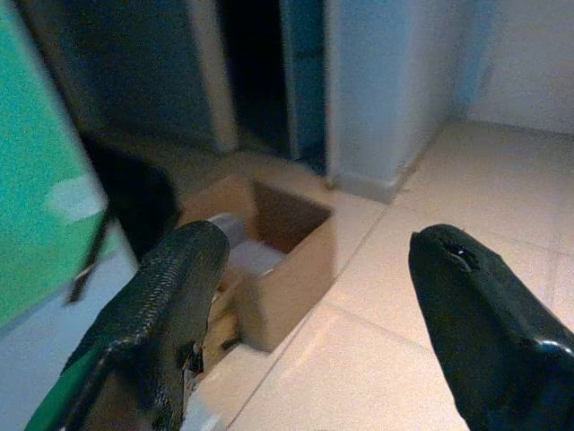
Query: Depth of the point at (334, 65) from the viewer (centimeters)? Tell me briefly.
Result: The range from the camera to the point at (334, 65) is 118.9 cm.
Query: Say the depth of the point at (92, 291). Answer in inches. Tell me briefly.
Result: The distance from the camera to the point at (92, 291) is 18.5 in.
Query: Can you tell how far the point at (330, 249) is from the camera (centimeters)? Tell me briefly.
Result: The point at (330, 249) is at a depth of 100.3 cm.
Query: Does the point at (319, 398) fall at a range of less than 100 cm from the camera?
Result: yes
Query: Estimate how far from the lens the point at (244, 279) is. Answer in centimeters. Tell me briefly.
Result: In this image, the depth of the point at (244, 279) is roughly 84.2 cm.
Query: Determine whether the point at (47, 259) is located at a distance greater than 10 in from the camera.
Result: yes
